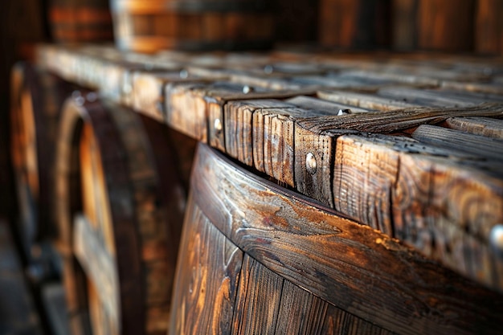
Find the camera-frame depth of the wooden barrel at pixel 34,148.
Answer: about 250.9 centimeters
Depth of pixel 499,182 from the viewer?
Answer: about 68.9 centimeters
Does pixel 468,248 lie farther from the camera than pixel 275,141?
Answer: no
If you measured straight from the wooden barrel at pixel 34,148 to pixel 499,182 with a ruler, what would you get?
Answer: about 200.3 centimeters
